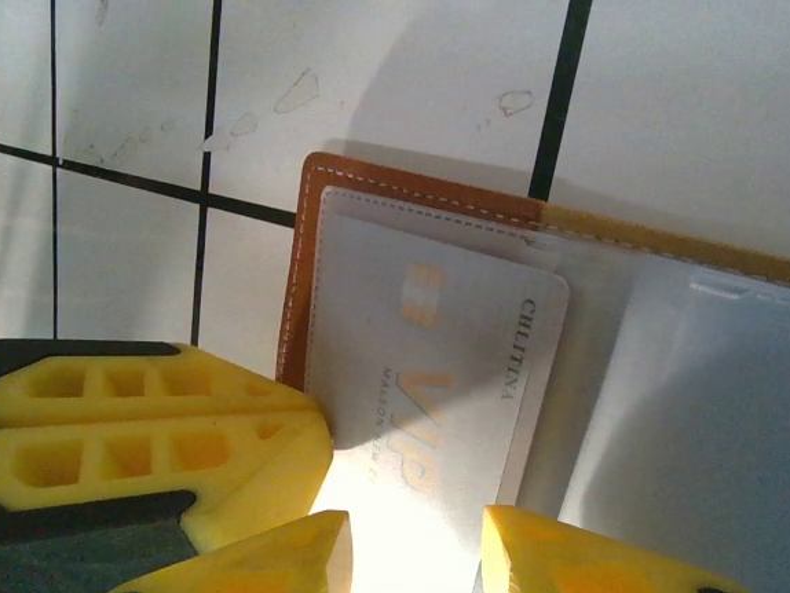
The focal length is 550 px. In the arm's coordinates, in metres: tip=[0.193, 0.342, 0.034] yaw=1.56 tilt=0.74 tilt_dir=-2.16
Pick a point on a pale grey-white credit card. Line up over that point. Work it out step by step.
Pale grey-white credit card: pixel (435, 333)
Spot straight below the gripper: (465, 506)
Error right in the picture: about -0.005 m
Error up in the picture: about 0.034 m
Picture right, in the arm's axes = (cos(yaw), sin(yaw)) = (cos(1.56), sin(1.56)) = (0.011, 1.000)
Picture up, in the arm's axes = (-sin(yaw), cos(yaw)) = (-1.000, 0.011)
Move = error right * picture right + error up * picture up = -0.005 * (0.011, 1.000) + 0.034 * (-1.000, 0.011) = (-0.034, -0.005) m
New position = tip + move = (0.193, 0.342) + (-0.034, -0.005) = (0.159, 0.337) m
Length of the move = sqrt((-0.034)^2 + (-0.005)^2) = 0.034 m
Lined up already (within 0.02 m)? 0.034 >= 0.02, so no
